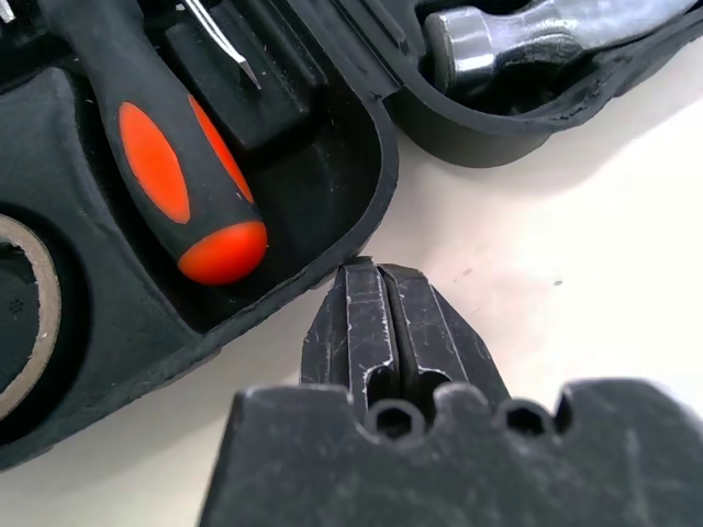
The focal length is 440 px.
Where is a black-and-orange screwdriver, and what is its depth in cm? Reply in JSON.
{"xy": [183, 180], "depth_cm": 9.8}
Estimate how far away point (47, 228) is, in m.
0.102
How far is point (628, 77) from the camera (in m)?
0.114
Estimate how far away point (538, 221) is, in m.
0.126
